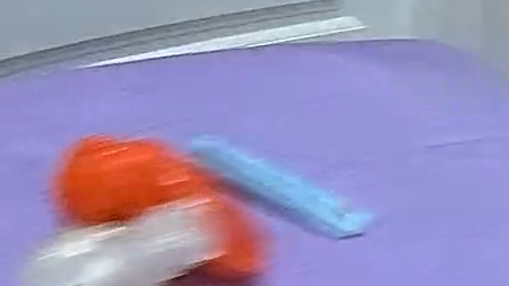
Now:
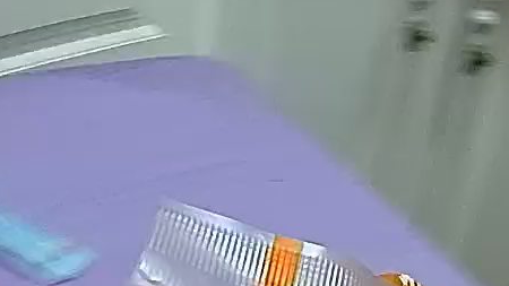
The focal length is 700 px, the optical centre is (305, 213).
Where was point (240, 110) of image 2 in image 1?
[487, 91]
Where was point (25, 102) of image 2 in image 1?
[275, 70]
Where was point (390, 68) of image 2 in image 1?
out of view
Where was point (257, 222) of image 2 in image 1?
out of view
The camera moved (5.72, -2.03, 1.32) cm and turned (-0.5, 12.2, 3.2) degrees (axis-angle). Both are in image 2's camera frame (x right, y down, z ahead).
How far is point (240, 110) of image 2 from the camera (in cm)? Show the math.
In image 1: (487, 91)
Lens distortion: too large to triangulate
Depth ≈ 42.7 cm
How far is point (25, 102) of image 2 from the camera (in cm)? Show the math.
In image 1: (275, 70)
Lens distortion: too large to triangulate
Depth ≈ 40.0 cm
